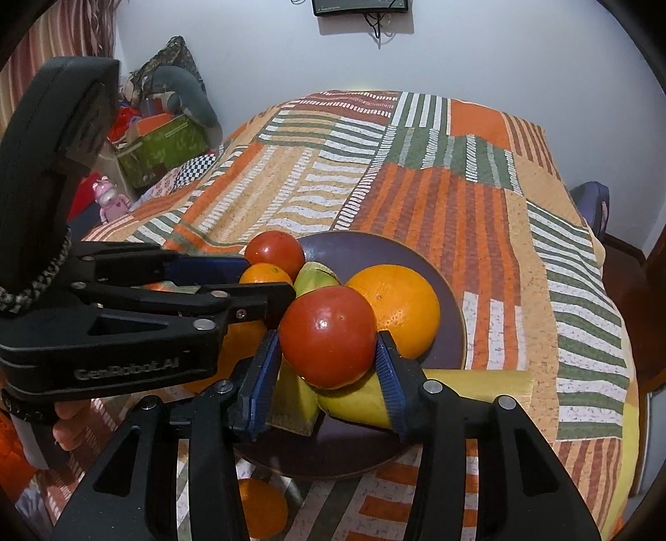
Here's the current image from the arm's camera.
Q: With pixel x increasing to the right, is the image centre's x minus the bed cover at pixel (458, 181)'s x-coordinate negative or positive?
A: Negative.
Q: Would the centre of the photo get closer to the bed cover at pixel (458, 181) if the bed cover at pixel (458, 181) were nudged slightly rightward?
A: No.
